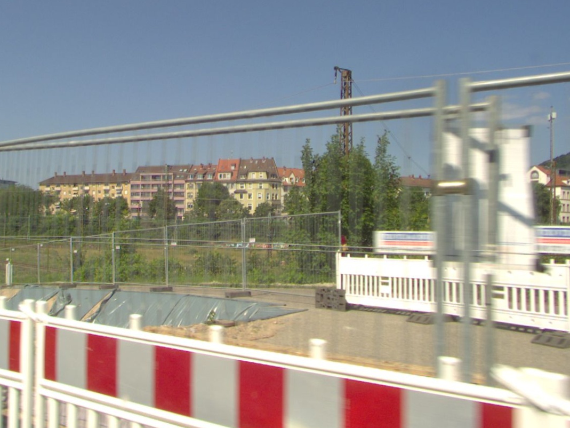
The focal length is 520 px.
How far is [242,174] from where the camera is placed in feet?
8.31

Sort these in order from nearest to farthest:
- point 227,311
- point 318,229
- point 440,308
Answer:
point 440,308, point 227,311, point 318,229

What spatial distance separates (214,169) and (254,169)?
0.61ft

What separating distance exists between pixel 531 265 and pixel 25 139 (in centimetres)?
277

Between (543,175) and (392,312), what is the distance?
28.5ft

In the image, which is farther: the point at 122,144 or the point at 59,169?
the point at 59,169

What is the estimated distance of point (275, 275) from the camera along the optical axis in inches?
773

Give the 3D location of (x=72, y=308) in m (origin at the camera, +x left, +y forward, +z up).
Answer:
(7.01, 16.51, -3.03)

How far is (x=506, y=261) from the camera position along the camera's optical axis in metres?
2.20

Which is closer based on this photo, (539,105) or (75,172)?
(539,105)

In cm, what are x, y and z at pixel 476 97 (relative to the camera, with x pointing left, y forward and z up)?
(-69, 207, 41)

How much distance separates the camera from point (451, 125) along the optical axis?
212cm

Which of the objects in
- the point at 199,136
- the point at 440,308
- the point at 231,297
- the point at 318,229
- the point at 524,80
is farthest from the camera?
the point at 318,229

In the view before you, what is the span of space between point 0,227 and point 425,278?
822 centimetres

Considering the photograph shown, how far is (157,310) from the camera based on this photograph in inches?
545

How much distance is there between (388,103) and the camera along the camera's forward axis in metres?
2.19

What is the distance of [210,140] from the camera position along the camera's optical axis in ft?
8.49

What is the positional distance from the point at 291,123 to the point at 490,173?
0.87 m

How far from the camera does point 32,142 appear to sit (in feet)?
10.0

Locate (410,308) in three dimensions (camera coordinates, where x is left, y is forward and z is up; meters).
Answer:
(-2.27, 10.20, -1.69)

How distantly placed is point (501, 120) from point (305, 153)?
17311 millimetres

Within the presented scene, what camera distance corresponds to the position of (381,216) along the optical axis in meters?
18.5
